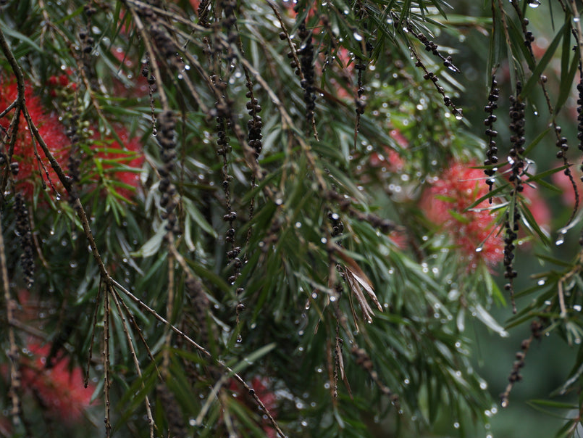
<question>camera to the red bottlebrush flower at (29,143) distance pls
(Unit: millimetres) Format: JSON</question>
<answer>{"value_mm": 615}</answer>
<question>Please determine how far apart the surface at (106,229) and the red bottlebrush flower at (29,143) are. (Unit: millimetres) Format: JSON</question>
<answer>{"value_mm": 112}</answer>
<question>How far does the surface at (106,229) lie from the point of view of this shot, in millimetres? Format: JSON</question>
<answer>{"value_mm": 700}</answer>
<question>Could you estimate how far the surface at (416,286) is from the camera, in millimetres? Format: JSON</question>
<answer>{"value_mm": 796}</answer>
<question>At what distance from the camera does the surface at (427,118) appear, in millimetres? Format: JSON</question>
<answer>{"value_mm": 837}</answer>
